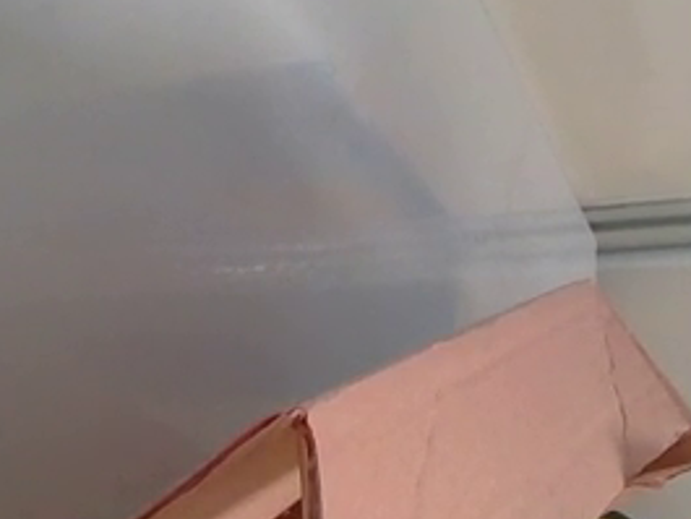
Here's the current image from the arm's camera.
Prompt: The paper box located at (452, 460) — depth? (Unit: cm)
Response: 16.2

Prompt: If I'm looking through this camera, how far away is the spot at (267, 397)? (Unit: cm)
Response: 26.4

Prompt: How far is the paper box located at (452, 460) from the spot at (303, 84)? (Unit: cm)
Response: 16.2

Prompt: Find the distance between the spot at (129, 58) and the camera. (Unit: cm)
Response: 21.6

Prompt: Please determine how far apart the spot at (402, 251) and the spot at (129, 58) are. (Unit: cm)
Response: 16.7

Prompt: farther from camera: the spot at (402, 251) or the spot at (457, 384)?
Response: spot at (402, 251)

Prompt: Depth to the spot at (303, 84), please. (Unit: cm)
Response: 29.8

